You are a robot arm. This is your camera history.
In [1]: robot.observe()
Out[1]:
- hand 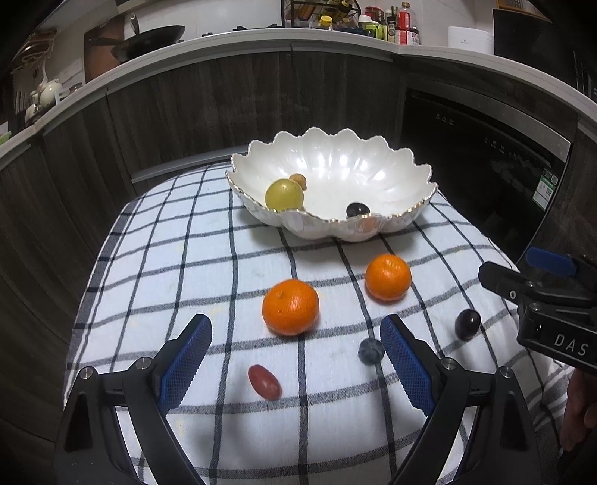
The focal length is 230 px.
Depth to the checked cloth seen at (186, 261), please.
roughly 24.7 centimeters
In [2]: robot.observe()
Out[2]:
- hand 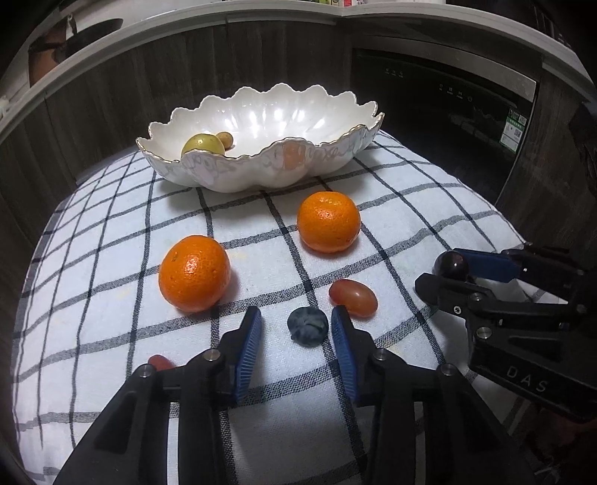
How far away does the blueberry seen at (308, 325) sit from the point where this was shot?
roughly 11.4 centimeters
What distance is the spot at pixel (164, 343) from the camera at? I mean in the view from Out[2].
roughly 11.6 centimeters
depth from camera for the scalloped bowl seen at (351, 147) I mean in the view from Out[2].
roughly 17.1 centimeters
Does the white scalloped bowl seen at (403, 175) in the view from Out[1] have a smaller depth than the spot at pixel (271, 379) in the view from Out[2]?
no
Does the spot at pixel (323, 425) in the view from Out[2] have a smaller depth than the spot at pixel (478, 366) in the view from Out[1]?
yes
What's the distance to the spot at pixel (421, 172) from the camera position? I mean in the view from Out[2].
roughly 23.0 centimeters
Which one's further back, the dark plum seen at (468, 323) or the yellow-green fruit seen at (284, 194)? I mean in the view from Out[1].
the yellow-green fruit
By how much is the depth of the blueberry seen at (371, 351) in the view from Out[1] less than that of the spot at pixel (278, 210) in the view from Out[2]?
3.9 centimeters
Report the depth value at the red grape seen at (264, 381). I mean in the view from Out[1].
roughly 14.3 centimeters
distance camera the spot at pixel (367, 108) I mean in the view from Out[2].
roughly 23.6 centimeters
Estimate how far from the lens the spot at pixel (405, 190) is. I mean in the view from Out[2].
roughly 21.0 centimeters
